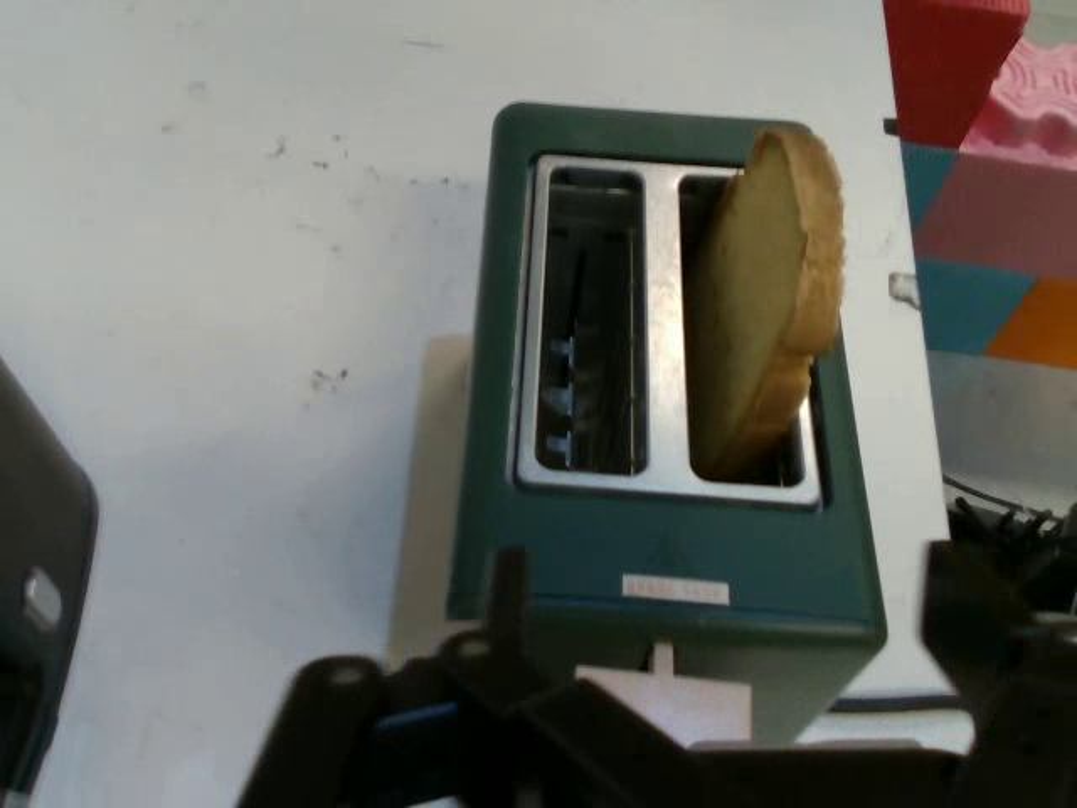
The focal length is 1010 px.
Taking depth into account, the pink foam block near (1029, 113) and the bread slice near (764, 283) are 31.1 inches apart.
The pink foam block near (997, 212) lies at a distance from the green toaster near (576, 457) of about 31.4 inches.
